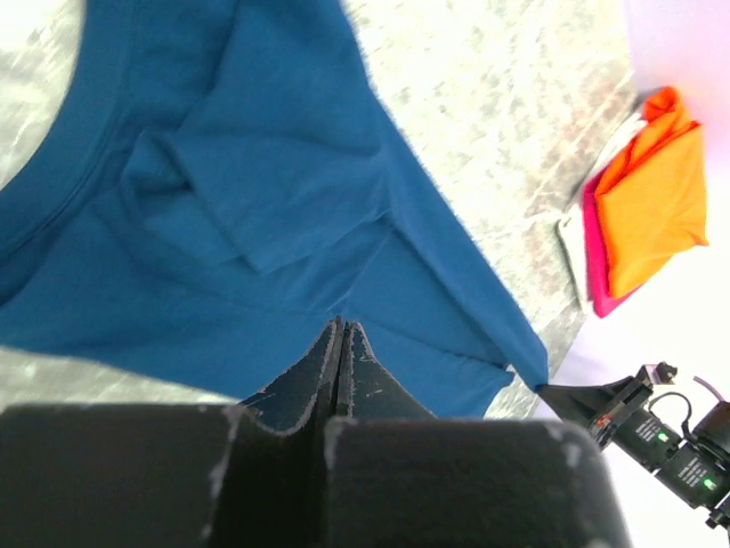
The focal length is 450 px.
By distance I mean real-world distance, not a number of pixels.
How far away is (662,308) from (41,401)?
0.899 metres

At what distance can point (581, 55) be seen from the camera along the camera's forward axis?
516 millimetres

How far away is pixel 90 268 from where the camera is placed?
0.806 ft

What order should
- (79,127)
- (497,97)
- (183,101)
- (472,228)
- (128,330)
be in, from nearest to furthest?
1. (79,127)
2. (183,101)
3. (128,330)
4. (497,97)
5. (472,228)

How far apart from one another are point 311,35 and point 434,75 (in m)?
0.134

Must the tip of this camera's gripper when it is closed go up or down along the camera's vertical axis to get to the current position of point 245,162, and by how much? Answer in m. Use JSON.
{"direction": "up", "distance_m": 0.090}

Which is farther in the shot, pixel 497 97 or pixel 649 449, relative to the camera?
pixel 649 449

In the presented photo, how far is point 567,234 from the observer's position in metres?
0.616

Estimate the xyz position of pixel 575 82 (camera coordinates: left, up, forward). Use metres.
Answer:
(-0.253, 0.231, 0.527)

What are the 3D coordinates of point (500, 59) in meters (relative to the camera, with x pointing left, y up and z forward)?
(-0.132, 0.209, 0.427)

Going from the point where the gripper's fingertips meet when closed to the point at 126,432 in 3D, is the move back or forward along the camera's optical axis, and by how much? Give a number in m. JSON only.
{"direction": "back", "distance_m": 0.117}

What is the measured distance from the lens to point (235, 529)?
38mm

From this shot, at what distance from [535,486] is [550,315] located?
0.744 meters

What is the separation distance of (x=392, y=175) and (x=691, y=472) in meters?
0.472

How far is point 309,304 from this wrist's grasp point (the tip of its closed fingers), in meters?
0.218

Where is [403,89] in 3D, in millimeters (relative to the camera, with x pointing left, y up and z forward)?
(-32, 152, 362)

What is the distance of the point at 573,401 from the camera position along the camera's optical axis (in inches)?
22.84

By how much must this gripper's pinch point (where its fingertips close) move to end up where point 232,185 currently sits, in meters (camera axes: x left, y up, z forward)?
(0.076, 0.074, 0.128)

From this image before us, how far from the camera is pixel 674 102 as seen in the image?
604 mm

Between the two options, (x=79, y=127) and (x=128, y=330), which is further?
(x=128, y=330)

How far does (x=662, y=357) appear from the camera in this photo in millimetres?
761

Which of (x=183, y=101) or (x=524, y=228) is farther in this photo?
(x=524, y=228)

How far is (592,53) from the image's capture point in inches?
20.94

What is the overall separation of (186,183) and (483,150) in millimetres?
308

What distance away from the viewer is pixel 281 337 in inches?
13.87

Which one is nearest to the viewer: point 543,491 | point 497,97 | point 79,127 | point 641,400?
point 543,491
